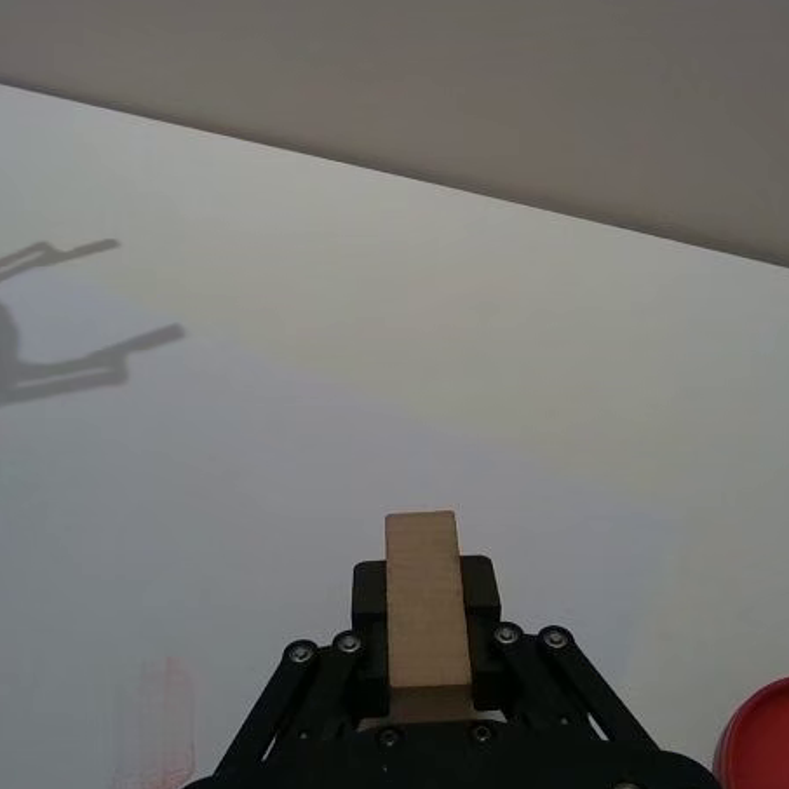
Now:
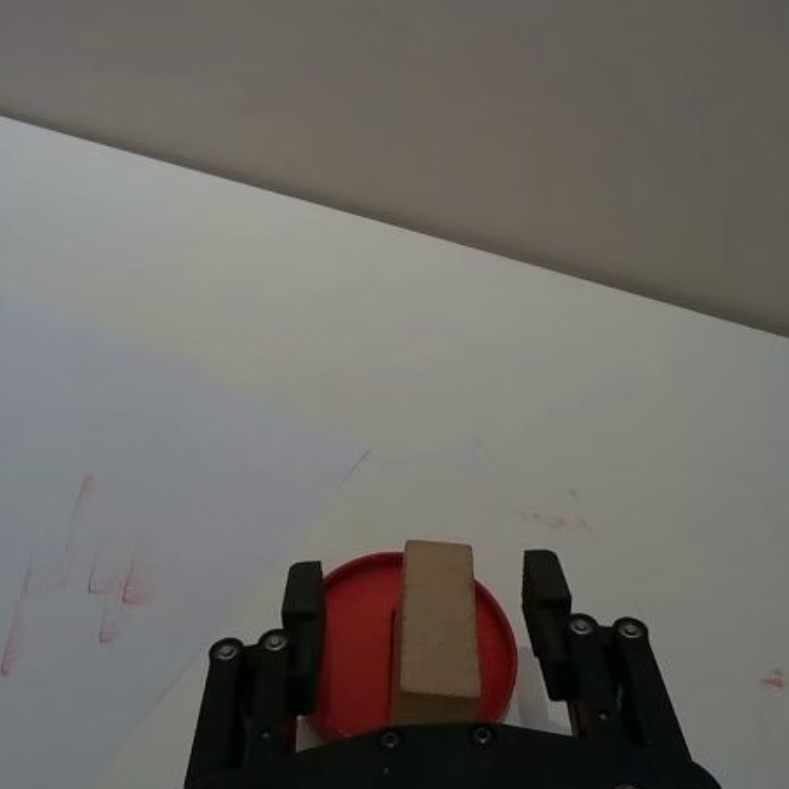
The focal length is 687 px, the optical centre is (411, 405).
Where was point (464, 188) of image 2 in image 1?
[716, 187]
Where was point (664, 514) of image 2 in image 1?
out of view
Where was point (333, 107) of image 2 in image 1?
[560, 97]
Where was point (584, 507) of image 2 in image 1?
out of view
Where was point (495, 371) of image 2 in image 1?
out of view
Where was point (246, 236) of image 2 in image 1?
[469, 252]
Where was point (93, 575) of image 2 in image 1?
hidden
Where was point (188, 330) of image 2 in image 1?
[442, 372]
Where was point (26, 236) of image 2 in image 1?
[235, 262]
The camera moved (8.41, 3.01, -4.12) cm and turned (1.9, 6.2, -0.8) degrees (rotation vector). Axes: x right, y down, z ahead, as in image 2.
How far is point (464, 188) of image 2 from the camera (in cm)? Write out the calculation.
In image 1: (716, 187)
Lens distortion: small
Corrected for the turn = (716, 187) rotated by (-1.9, -6.2, 0.8) degrees = (631, 224)
Parallax in x = 631 - 464 = 167 px
Pixels from centre = 631 - 411 = 220 px
Depth = (focal length * move right - pixels from centre * move ahead) / parallax = (687 * 8.41 - 220 * (-4.12)) / 167 = (5777.67 - (-906.4)) / 167 = 6684.07 / 167 = 40.0 cm
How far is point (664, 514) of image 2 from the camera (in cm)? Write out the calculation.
In image 1: out of view, so can't triangulate
Depth by eye ~ 26.4 cm
